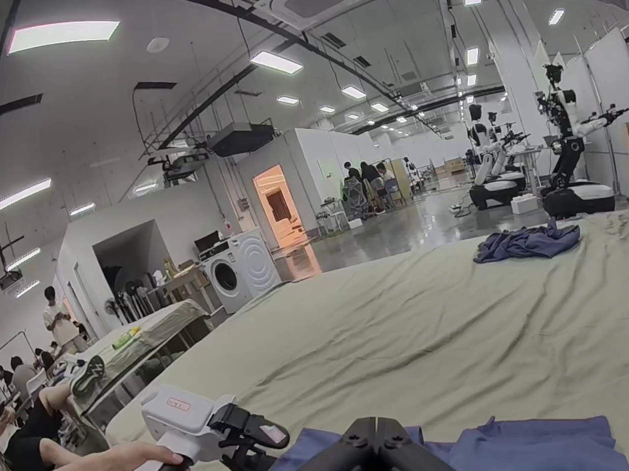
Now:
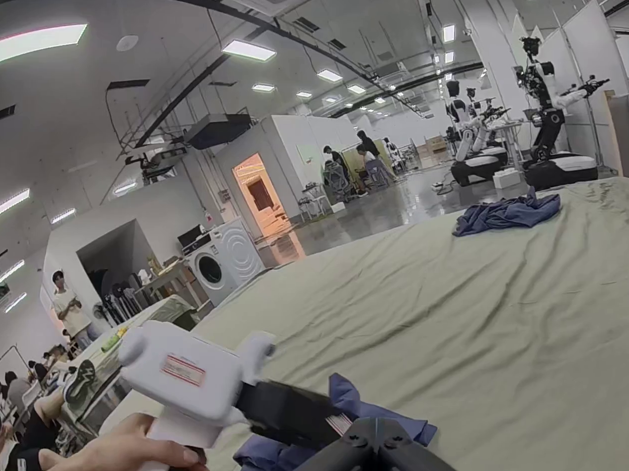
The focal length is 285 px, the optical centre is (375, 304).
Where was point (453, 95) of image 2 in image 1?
[474, 119]
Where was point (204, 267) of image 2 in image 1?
[220, 274]
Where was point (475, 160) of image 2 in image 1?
[494, 184]
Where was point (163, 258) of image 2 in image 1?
[179, 261]
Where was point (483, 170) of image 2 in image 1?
[501, 195]
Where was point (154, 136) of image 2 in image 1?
[177, 139]
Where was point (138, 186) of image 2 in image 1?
[158, 187]
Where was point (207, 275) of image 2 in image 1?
[222, 282]
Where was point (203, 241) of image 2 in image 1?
[221, 248]
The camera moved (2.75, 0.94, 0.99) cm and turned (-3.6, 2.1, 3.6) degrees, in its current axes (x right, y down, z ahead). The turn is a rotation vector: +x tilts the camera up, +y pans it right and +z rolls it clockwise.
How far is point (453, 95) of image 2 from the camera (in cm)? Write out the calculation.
Same point in image 1: (474, 119)
Lens distortion: too large to triangulate
Depth ≈ 326.4 cm
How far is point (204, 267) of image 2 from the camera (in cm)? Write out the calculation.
Same point in image 1: (220, 274)
Lens distortion: too large to triangulate
Depth ≈ 290.1 cm
